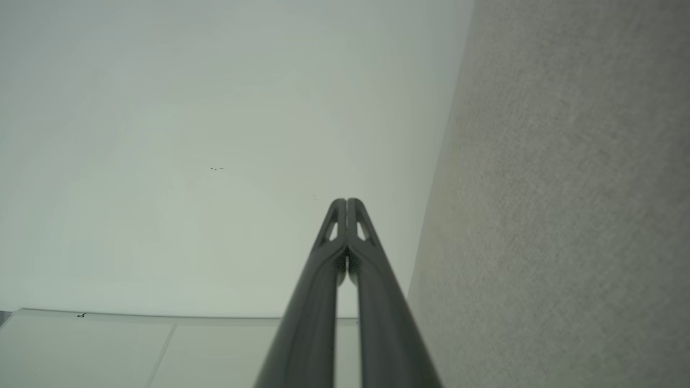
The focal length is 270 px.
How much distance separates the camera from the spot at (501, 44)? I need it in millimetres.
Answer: Approximately 227 mm.
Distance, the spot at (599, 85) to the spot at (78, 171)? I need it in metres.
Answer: Approximately 0.992 m.
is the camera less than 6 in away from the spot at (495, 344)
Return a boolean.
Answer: False
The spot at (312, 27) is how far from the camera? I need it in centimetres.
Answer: Approximately 50.5 cm.
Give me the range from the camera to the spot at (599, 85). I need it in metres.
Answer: Approximately 0.136 m.
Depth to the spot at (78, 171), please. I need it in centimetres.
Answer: Approximately 66.5 cm.
